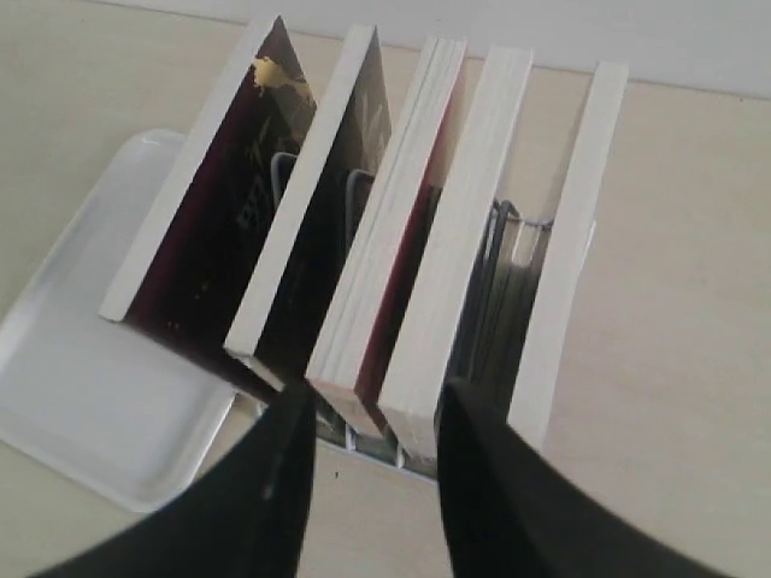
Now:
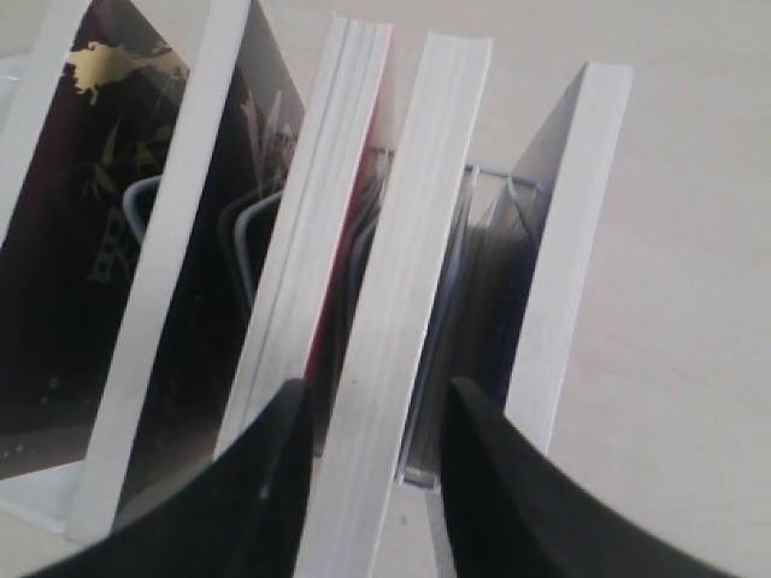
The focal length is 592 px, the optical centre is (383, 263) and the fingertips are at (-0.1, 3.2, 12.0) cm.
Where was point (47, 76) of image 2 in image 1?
[239, 69]
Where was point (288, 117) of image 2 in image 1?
[383, 127]
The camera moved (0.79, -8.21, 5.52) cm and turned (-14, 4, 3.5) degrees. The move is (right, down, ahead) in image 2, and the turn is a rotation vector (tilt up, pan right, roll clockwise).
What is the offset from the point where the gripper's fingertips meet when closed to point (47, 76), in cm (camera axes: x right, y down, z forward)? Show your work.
Match in image 1: (239, 69)
Lens distortion: small
Without the rotation = (239, 69) rotated by (14, -4, -3.5) degrees = (155, -103)
Shift in y = -103 - 76 = -179 px
Pixels from centre = -103 - 263 = -366 px
Depth = (focal length * move down - pixels from centre * move ahead) / shift = (592 * (-8.21) - (-366) * 5.52) / (-179) = (-4860.32 - (-2020.32)) / (-179) = -2840 / (-179) = 15.9 cm
Right of the camera = (x - centre x) * depth / focal length = (47 - 383) * 15.9 / 592 = -9.0 cm
Down from the camera = (y - centre y) * depth / focal length = (76 - 263) * 15.9 / 592 = -5.0 cm
From the fingertips = (right, down, depth) - fingertips = (-9.0, -5.0, 15.9) - (-0.1, 3.2, 12.0) = (-8.9, -8.2, 3.9) cm
Between the fingers? no
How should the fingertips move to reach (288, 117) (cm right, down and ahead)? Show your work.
Match in image 1: (383, 127)
Lens distortion: small
Without the rotation = (383, 127) rotated by (14, -4, -3.5) degrees = (326, -37)
Shift in y = -37 - 117 = -154 px
Pixels from centre = -37 - 263 = -300 px
Depth = (focal length * move down - pixels from centre * move ahead) / shift = (592 * (-8.21) - (-300) * 5.52) / (-154) = (-4860.32 - (-1656)) / (-154) = -3204.32 / (-154) = 20.8 cm
Right of the camera = (x - centre x) * depth / focal length = (288 - 383) * 20.8 / 592 = -3.3 cm
Down from the camera = (y - centre y) * depth / focal length = (117 - 263) * 20.8 / 592 = -5.1 cm
From the fingertips = (right, down, depth) - fingertips = (-3.3, -5.1, 20.8) - (-0.1, 3.2, 12.0) = (-3.2, -8.3, 8.8) cm
Between the fingers? no
